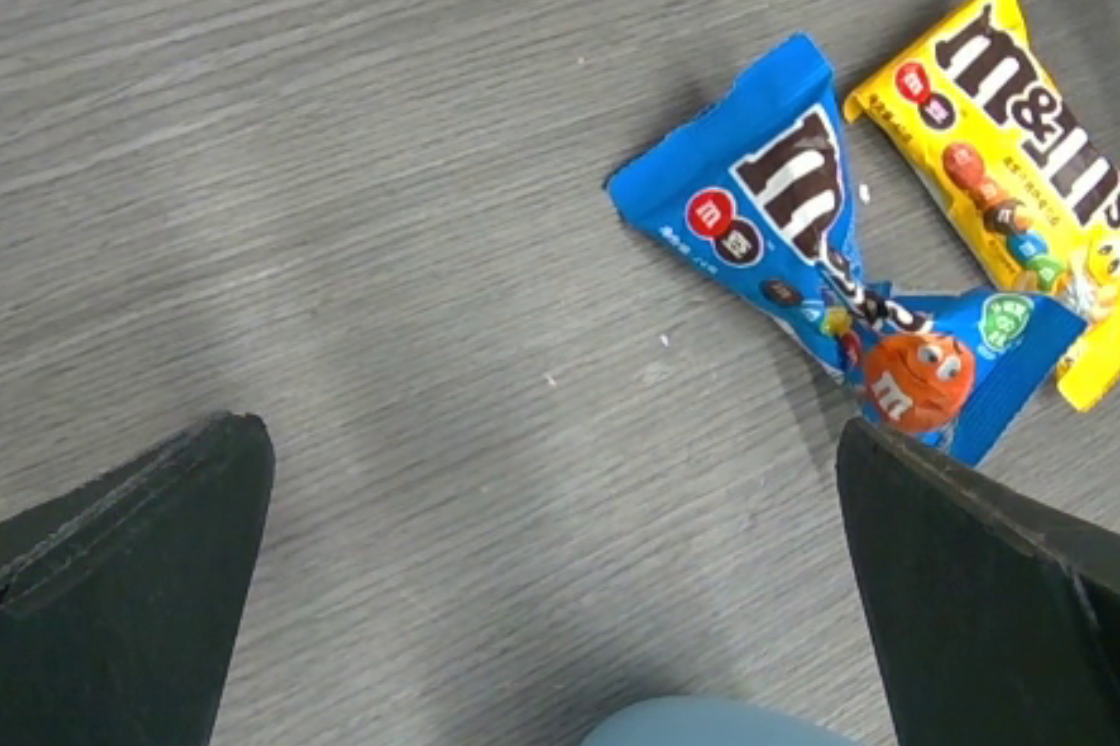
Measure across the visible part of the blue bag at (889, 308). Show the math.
Actual size ≈ 11.2 cm
Edges: (701, 114), (1004, 426)
Size in the image = √((1004 − 701)² + (426 − 114)²) = 435 px
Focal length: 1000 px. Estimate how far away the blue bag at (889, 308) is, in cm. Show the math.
Distance from the camera = focal length × actual size / size in the image = 1000 × 11.2 / 435 = 25.7 cm
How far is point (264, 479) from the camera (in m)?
0.15
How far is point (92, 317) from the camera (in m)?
0.22
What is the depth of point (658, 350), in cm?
27.0
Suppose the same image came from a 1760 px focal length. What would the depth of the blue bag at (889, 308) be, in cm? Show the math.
Distance from the camera = focal length × actual size / size in the image = 1760 × 11.2 / 435 = 45.3 cm
